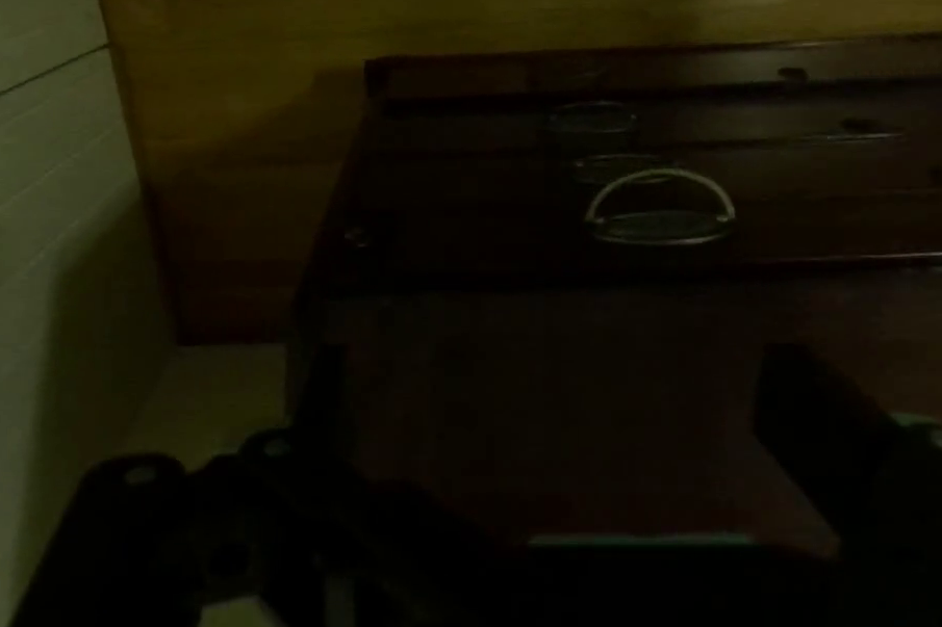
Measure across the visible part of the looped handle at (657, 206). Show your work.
Actual span ≈ 10.4 cm
Opposite edges: (588, 206), (734, 206)
Span in pixels = 734 − 588 = 146 px
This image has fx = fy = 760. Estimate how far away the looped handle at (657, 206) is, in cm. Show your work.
Depth = focal length × actual span / span in pixels = 760 × 10.4 / 146 = 54.1 cm
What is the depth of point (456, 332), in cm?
45.4
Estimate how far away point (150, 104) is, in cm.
125.1
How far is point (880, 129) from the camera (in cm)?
71.8
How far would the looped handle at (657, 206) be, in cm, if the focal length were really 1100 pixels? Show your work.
Depth = focal length × actual span / span in pixels = 1100 × 10.4 / 146 = 78.4 cm
